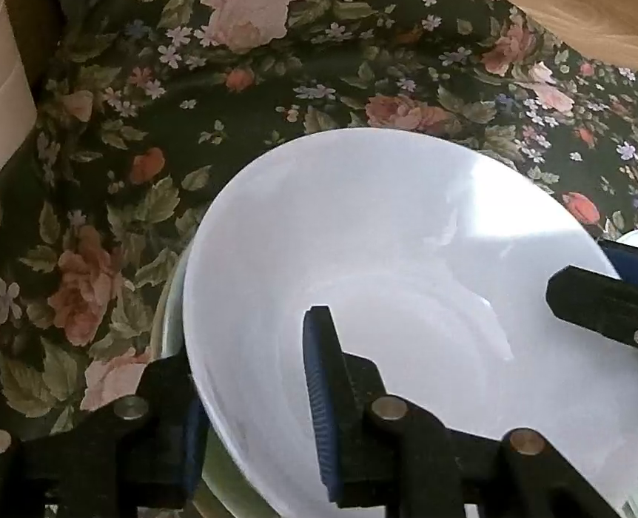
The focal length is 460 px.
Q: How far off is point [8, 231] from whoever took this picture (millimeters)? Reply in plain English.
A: From the viewpoint of this photo, point [8, 231] is 146 mm away.
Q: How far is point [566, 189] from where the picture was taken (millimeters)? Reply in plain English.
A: Relative to the camera, point [566, 189] sits at a depth of 278 mm.
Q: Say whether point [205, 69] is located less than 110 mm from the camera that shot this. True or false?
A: false
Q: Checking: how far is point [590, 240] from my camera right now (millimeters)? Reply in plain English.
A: The camera sees point [590, 240] at a depth of 144 mm.
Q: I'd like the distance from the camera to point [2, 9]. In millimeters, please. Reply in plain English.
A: Looking through the camera, point [2, 9] is about 118 mm away.
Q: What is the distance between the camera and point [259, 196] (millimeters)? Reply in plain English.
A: The range from the camera to point [259, 196] is 122 mm.
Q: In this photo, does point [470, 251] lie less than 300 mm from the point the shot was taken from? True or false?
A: true
